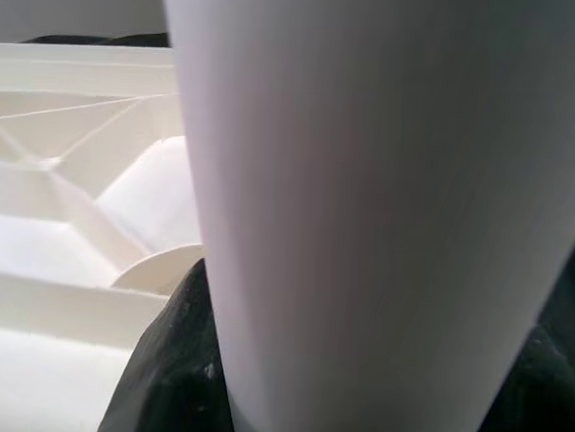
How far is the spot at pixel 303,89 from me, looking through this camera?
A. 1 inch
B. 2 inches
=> B
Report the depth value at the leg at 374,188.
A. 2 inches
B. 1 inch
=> A
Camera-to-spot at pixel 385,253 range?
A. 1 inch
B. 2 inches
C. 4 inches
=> B
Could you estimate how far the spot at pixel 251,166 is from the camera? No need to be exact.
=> 2 inches
